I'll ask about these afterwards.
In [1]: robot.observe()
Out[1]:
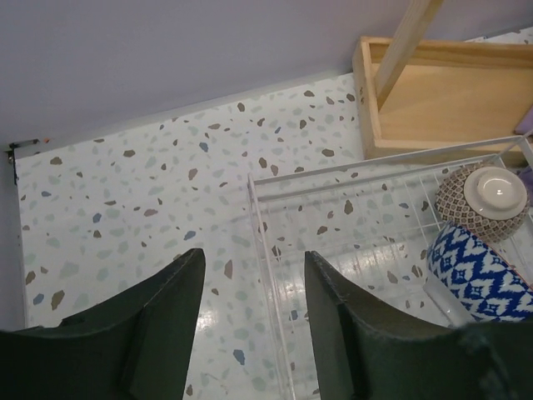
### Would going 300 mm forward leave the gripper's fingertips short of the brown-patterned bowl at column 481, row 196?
No

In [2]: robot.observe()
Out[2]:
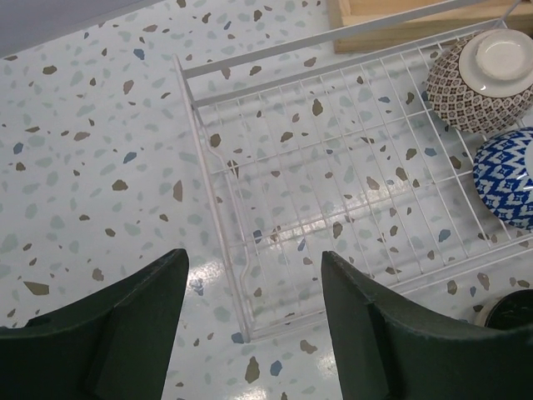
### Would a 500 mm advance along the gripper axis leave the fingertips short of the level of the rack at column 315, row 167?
No

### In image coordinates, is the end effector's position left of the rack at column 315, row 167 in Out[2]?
Yes

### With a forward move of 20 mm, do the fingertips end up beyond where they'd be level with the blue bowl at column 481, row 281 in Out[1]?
No

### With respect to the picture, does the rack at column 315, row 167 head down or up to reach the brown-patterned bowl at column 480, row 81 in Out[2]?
Up

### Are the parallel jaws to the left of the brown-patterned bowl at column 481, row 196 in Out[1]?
Yes

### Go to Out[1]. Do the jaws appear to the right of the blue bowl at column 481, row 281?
No

